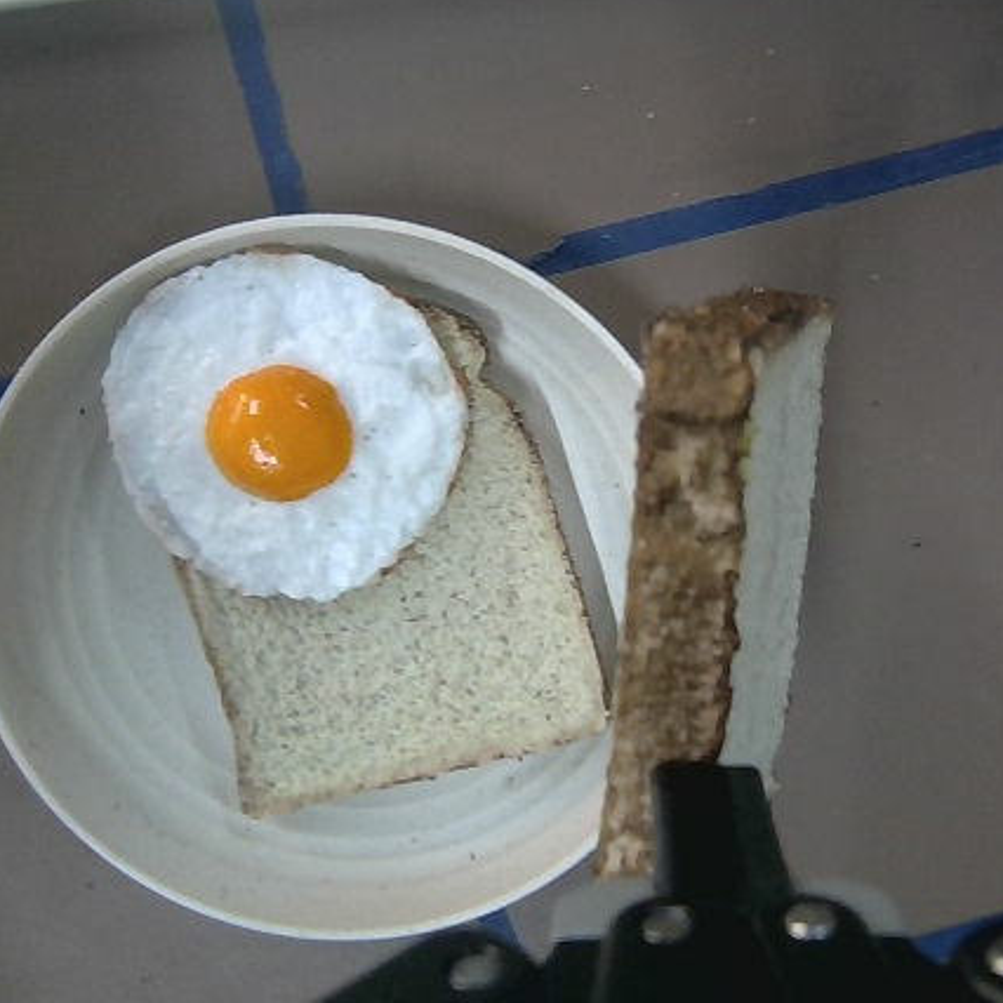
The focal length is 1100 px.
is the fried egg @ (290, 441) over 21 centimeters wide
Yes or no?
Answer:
no
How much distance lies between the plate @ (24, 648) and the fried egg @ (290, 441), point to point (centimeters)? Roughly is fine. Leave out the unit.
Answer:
10
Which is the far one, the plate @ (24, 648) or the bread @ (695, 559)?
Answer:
plate
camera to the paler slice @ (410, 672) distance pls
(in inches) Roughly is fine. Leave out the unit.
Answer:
12
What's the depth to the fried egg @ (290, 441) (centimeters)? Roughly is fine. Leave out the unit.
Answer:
28
